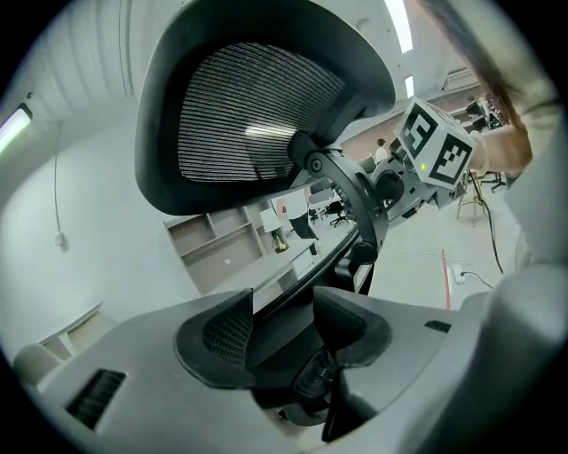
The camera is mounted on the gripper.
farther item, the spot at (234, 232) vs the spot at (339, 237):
The spot at (339, 237)
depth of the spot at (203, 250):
0.94 metres
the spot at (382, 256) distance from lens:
1.54 metres
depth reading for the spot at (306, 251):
1.07 metres
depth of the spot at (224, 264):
1.04 metres
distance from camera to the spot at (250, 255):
1.18 metres
